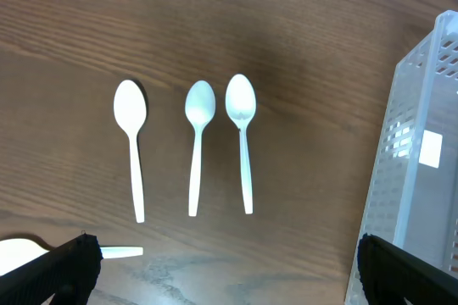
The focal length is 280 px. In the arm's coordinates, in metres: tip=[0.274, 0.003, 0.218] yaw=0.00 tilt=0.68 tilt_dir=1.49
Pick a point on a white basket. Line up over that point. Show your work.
White basket: pixel (430, 211)
Going straight down, the gripper lands at: (211, 225)
Offset right in the image ≈ 0.266 m
Offset up in the image ≈ 0.018 m
Image right, in the arm's axes = (cos(yaw), sin(yaw)) = (cos(0.00), sin(0.00)) = (1.000, 0.000)
Image up, in the arm's axes = (-sin(yaw), cos(yaw)) = (0.000, 1.000)
Move = offset right * image right + offset up * image up = 0.266 * (1.000, 0.000) + 0.018 * (0.000, 1.000) = (0.266, 0.018) m
Goal = tip + move = (0.274, 0.003) + (0.266, 0.018) = (0.540, 0.021) m
Length of the move = sqrt(0.266^2 + 0.018^2) = 0.267 m
Already lined up (within 0.02 m)? 0.267 >= 0.02, so no
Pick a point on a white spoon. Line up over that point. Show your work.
White spoon: pixel (131, 106)
Going straight down, the gripper lands at: (211, 225)
Offset right in the image ≈ -0.101 m
Offset up in the image ≈ 0.138 m
Image right, in the arm's axes = (cos(yaw), sin(yaw)) = (cos(0.00), sin(0.00)) = (1.000, 0.000)
Image up, in the arm's axes = (-sin(yaw), cos(yaw)) = (0.000, 1.000)
Move = offset right * image right + offset up * image up = -0.101 * (1.000, 0.000) + 0.138 * (0.000, 1.000) = (-0.101, 0.138) m
Goal = tip + move = (0.274, 0.003) + (-0.101, 0.138) = (0.173, 0.141) m
Length of the move = sqrt((-0.101)^2 + 0.138^2) = 0.171 m
Already lined up (within 0.02 m)? 0.171 >= 0.02, so no
